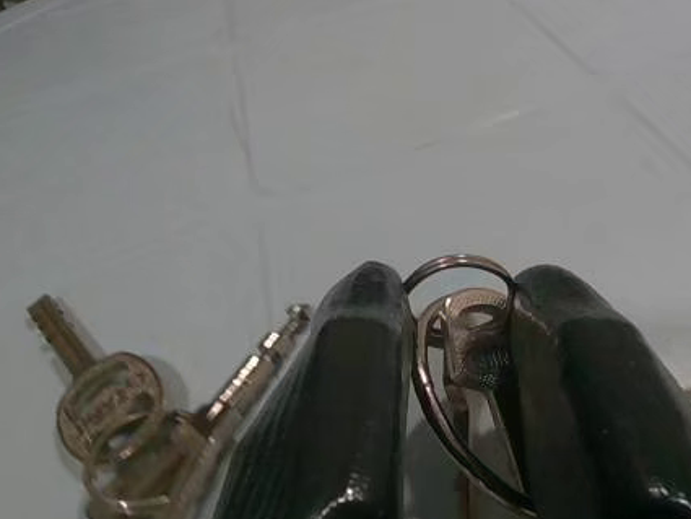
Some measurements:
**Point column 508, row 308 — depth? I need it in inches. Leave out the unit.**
4.0

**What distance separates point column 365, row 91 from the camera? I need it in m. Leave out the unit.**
0.222

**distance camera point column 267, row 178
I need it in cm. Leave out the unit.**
19.0

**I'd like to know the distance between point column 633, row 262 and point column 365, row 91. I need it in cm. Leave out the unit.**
11.8

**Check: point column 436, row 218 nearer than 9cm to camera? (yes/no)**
No.

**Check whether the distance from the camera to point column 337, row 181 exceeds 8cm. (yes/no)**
Yes.

